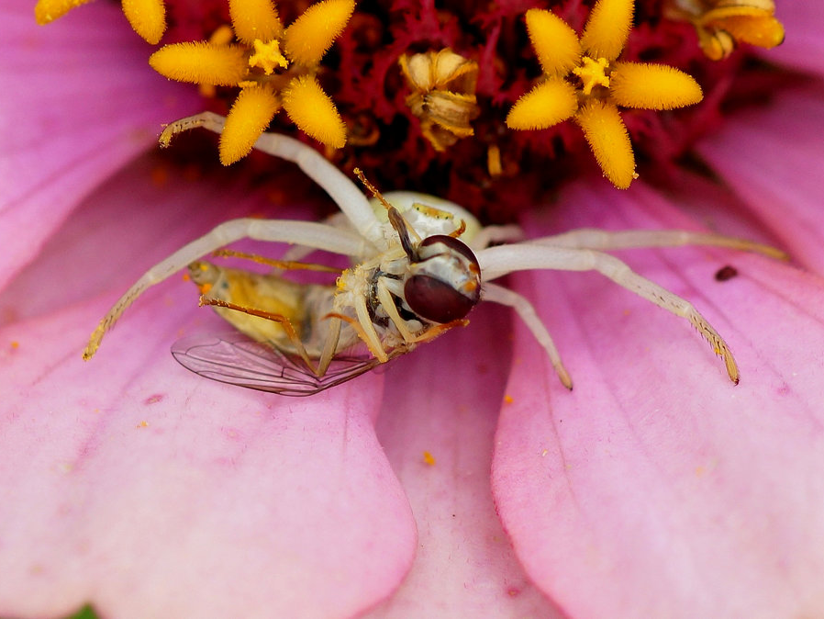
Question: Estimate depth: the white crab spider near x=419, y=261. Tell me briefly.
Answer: Its depth is about 0.048m.

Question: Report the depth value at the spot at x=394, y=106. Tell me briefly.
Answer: That's 0.055m.

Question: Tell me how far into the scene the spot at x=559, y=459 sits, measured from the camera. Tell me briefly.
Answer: Somewhere near 0.049m.

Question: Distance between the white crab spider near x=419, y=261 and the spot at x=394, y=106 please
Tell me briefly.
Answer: 0.009m or so.

